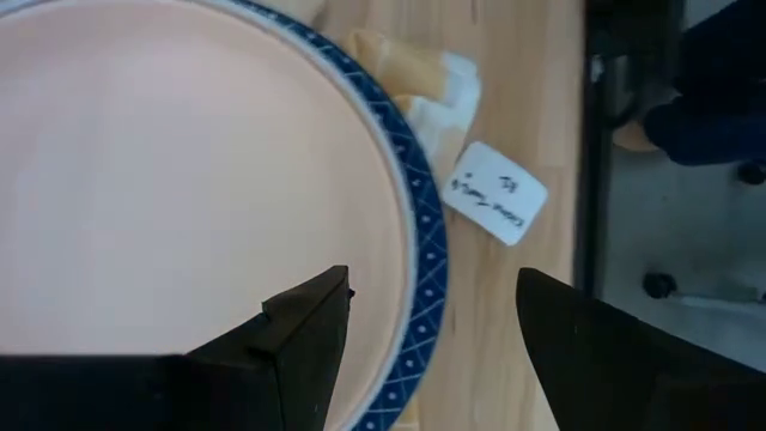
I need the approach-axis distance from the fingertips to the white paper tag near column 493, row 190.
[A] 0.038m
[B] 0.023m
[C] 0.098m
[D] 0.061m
C
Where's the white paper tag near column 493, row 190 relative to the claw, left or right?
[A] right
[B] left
A
